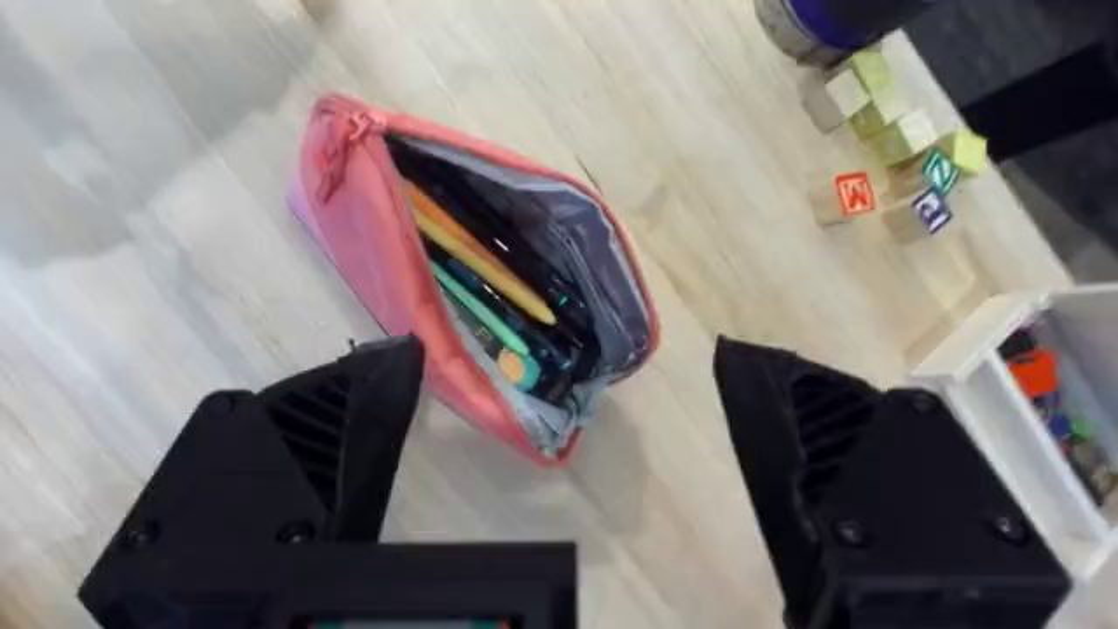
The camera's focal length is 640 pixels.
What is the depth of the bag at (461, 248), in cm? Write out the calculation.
Actual span ≈ 22.1 cm
Opposite edges: (308, 123), (621, 380)
Apparent span = √((621 - 308)² + (380 - 123)²) = 405 px
Depth = focal length · actual span / apparent span = 640 · 22.1 / 405 = 34.9 cm
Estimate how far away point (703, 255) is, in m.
0.450
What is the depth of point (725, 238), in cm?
45.7
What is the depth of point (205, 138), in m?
0.365
